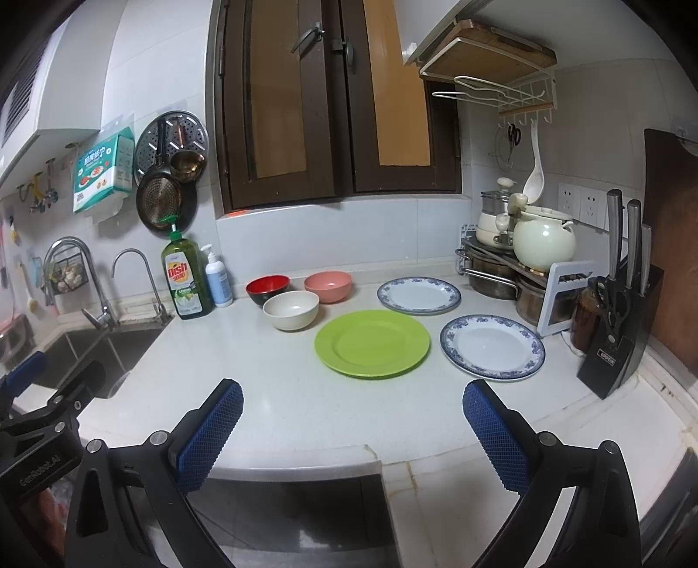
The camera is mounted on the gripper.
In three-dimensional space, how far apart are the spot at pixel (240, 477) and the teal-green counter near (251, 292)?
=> not in this picture
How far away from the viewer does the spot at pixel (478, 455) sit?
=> 27.0 cm
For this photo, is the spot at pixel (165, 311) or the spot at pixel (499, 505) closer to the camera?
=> the spot at pixel (499, 505)
